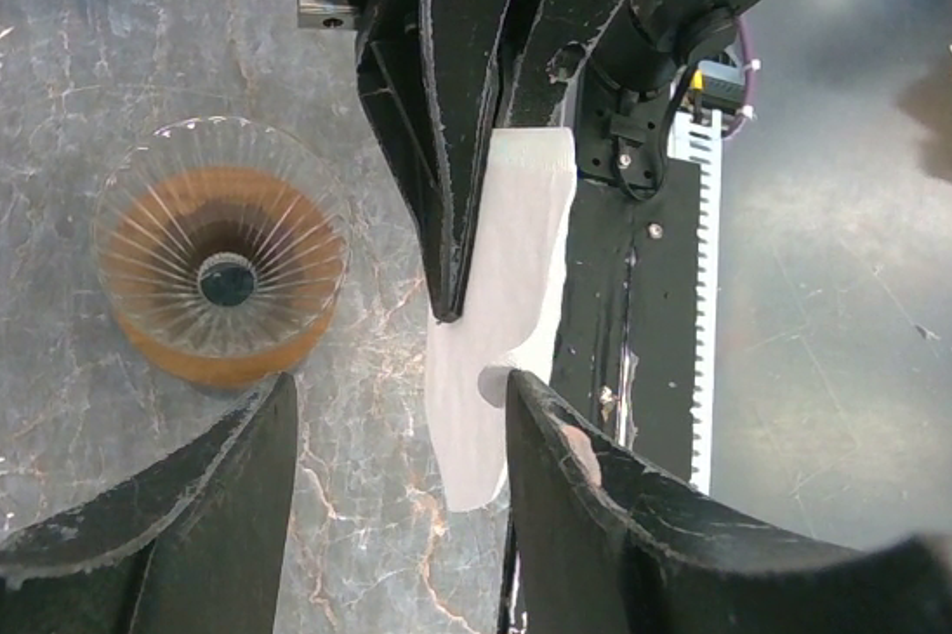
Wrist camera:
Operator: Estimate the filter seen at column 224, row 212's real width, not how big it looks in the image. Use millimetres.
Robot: 94 millimeters
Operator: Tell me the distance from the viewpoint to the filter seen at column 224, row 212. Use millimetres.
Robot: 327 millimeters
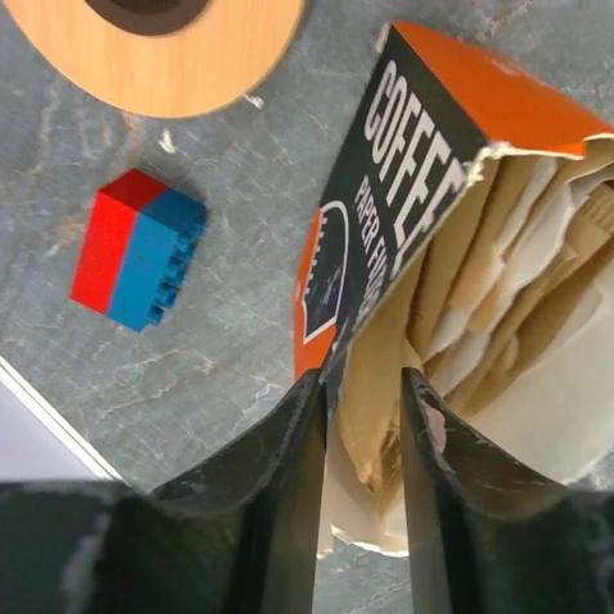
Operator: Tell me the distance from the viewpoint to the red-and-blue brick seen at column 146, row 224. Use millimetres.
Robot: 240 millimeters
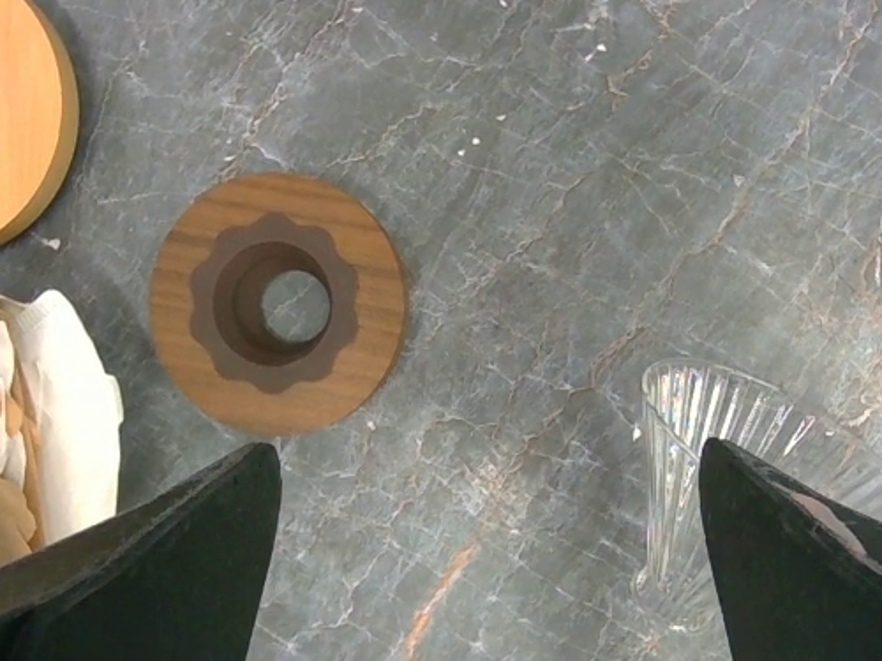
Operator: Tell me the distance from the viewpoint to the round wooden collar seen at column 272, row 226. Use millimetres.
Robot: 286 millimeters
